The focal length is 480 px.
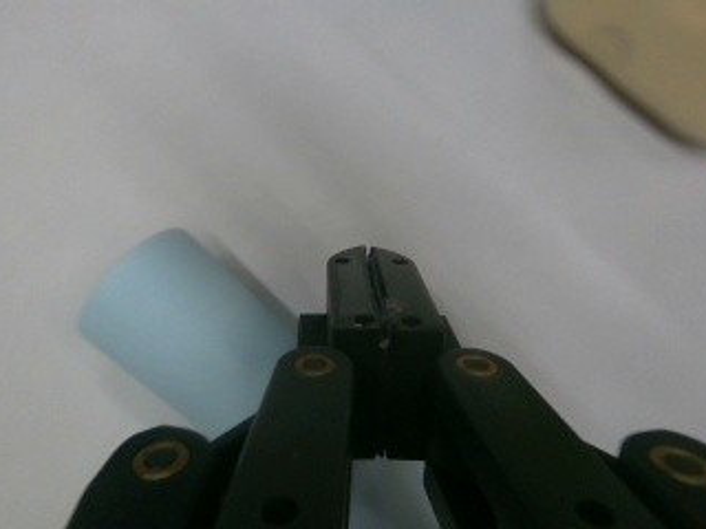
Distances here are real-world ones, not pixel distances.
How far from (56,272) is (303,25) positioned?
101mm

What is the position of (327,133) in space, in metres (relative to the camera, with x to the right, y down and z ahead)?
(-0.007, -0.038, 0.137)

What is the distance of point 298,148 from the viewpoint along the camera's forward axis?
5.28 inches

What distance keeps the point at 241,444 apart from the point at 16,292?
8.4 cm

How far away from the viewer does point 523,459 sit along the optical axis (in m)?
0.053

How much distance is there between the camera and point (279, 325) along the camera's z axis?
4.68 inches

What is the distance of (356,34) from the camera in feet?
0.487

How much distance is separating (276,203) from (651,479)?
9.9 cm

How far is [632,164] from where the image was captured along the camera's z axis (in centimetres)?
14.8

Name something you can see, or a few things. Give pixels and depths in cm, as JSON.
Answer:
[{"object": "cylinder", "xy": [184, 331], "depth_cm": 11.5}]

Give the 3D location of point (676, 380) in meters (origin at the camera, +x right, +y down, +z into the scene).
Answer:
(0.084, 0.030, 0.130)

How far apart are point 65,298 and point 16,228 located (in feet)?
0.077

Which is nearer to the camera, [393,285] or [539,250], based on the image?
[393,285]

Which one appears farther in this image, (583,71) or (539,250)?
(583,71)

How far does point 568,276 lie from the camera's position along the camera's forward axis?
0.135 meters

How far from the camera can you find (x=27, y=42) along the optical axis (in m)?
0.131

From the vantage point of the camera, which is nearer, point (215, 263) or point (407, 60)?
point (215, 263)

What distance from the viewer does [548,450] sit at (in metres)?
0.055
